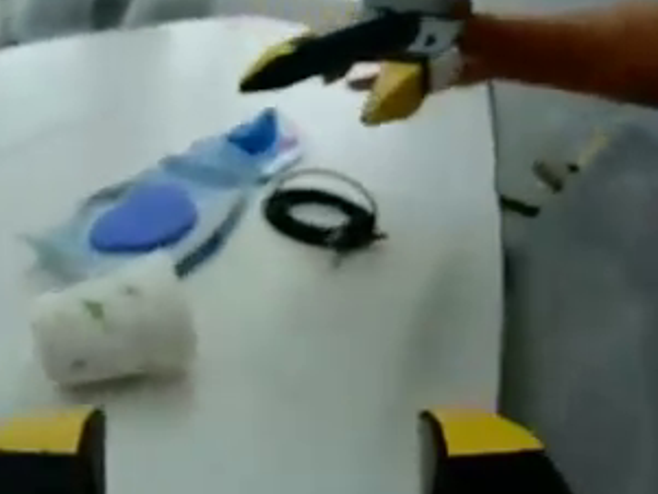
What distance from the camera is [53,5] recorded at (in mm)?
2011

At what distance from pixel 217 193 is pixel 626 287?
364 millimetres

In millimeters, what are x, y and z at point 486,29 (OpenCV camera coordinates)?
(132, -170, 330)

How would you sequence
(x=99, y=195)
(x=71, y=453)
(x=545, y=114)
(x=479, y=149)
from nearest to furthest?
(x=71, y=453) → (x=99, y=195) → (x=479, y=149) → (x=545, y=114)

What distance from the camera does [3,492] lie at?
60 millimetres

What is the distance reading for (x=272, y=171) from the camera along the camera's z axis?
519mm

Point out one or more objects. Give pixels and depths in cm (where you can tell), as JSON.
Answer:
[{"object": "paper cup", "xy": [114, 328], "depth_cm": 21.5}, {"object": "black cable coil", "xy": [320, 215]}, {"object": "blue packet", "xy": [165, 197], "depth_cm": 41.2}, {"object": "white table", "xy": [285, 405], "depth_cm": 26.2}]

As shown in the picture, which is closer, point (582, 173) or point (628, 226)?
point (628, 226)

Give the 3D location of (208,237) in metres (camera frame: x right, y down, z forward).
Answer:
(-0.098, -0.008, 0.373)

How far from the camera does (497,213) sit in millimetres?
562

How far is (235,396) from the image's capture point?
0.259 metres

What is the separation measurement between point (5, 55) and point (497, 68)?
43.42 inches

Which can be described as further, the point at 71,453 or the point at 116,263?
the point at 116,263

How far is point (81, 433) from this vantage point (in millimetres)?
87

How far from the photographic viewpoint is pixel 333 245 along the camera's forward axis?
0.410 metres

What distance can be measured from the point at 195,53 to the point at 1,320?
0.996 meters

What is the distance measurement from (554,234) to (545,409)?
0.195 metres

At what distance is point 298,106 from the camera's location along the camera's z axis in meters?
0.788
